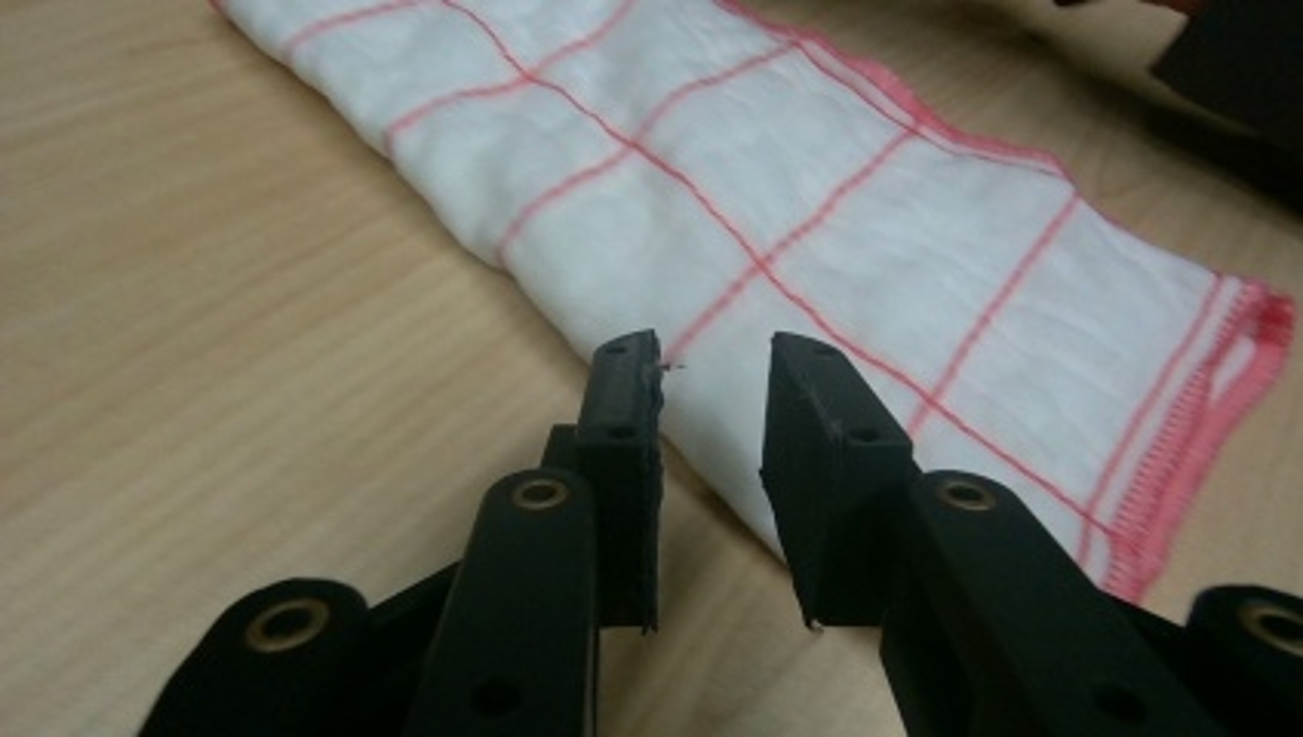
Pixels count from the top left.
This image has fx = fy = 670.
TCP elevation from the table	2.3 cm
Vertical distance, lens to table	12.0 cm
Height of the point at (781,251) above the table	0.0 cm
